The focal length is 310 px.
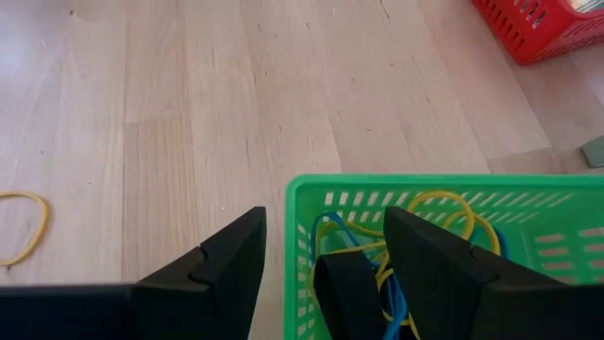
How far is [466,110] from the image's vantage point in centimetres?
20.8

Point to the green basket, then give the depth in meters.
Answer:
[444,204], 0.151 meters

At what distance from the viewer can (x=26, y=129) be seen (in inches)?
8.21

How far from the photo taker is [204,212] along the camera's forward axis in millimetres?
186

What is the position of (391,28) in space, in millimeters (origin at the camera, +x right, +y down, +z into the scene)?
(69, -108, 235)

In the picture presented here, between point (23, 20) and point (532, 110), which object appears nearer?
point (532, 110)

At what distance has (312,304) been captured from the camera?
154 millimetres

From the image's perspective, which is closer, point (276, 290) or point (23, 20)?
point (276, 290)

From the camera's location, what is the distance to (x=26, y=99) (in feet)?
0.71

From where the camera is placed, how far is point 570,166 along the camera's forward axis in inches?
7.58

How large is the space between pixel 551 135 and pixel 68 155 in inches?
12.59

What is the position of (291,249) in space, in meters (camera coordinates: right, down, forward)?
(-0.004, 0.032, 0.123)

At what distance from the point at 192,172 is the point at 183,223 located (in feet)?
0.11

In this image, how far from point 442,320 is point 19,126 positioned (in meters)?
0.28

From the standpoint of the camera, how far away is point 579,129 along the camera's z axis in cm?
20.2

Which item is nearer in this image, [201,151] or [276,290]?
[276,290]

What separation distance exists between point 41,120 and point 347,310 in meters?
0.23

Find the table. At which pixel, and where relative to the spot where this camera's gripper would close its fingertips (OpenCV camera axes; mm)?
(189,112), offset (-88, -58, 102)

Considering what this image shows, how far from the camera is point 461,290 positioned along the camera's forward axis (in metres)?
0.07
